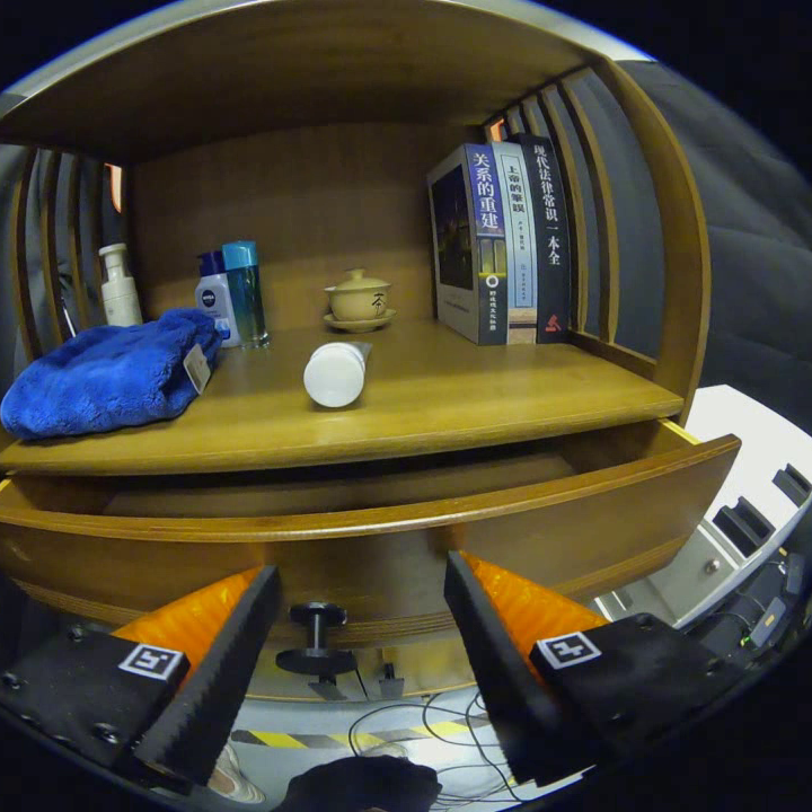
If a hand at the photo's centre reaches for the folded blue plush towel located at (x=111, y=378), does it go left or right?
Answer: left
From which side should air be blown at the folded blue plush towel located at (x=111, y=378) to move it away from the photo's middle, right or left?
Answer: right
